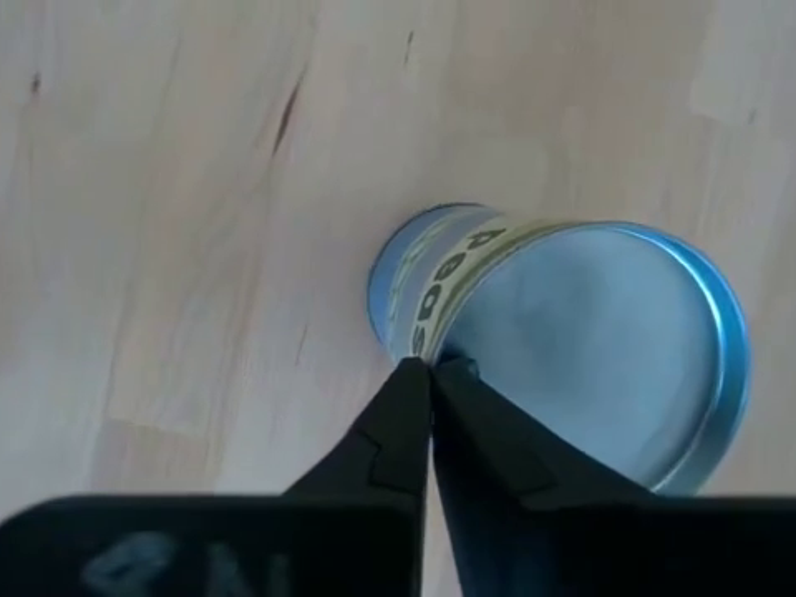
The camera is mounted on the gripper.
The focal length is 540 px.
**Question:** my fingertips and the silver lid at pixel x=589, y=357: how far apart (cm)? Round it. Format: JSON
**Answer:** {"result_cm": 4}

